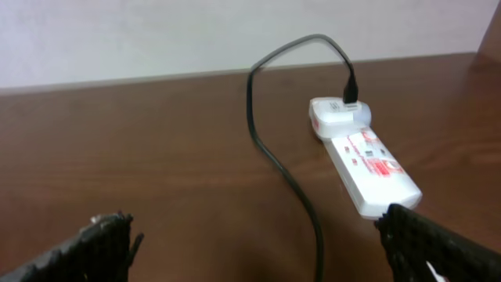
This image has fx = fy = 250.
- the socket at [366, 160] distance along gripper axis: 17.8 cm.
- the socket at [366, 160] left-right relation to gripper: Right.
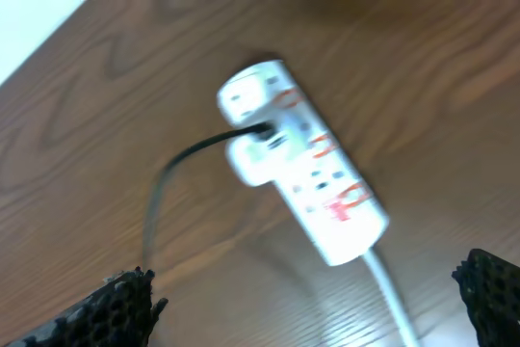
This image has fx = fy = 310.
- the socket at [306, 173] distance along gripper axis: 19.4 cm.
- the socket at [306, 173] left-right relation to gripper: Right.
